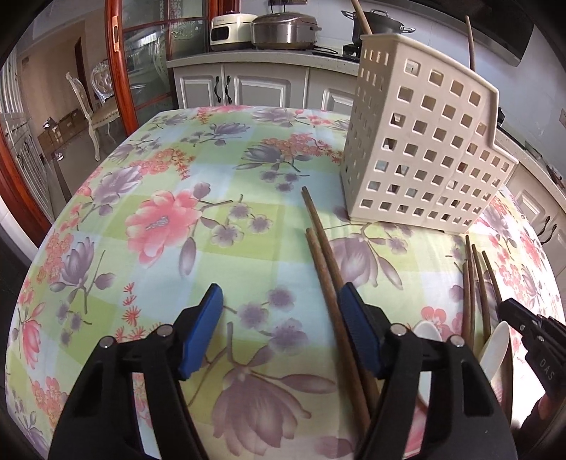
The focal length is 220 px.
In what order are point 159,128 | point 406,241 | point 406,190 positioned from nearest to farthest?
1. point 406,190
2. point 406,241
3. point 159,128

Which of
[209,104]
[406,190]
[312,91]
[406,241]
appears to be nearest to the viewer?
[406,190]

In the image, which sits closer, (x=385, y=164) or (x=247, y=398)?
(x=247, y=398)

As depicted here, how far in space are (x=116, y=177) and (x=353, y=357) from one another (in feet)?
1.044

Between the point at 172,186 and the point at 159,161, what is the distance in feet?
0.228

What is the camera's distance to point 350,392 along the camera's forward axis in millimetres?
98

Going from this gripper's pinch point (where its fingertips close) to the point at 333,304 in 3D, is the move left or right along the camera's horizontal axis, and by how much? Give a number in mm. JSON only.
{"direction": "right", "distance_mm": 33}

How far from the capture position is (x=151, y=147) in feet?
0.868

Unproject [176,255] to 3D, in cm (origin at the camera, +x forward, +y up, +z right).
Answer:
(15.3, -1.7, -8.1)

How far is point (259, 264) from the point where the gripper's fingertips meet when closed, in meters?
0.030

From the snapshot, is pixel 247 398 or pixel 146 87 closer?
pixel 247 398

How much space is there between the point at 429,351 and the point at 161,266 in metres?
0.173

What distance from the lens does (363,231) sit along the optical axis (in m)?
0.176

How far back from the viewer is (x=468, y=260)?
156 mm

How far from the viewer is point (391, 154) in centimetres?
12.6

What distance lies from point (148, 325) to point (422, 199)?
0.742 feet

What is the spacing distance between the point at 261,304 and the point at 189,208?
4.33 inches

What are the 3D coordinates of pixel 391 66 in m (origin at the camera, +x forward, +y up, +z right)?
(0.083, 0.092, 0.060)

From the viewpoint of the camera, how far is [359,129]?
0.498 ft

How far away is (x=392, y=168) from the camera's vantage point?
0.135 metres

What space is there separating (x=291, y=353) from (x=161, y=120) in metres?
0.437

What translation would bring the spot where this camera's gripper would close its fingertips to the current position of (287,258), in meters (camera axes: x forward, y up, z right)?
(0.026, 0.016, 0.004)

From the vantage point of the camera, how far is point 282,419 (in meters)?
0.088

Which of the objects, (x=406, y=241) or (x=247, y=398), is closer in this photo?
(x=247, y=398)

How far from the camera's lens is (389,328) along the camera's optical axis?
0.241 ft

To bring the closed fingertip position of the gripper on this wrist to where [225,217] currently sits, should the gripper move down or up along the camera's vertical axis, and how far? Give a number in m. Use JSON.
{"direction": "up", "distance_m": 0.047}

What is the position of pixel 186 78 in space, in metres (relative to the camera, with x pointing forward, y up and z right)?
(0.807, 0.764, -0.471)
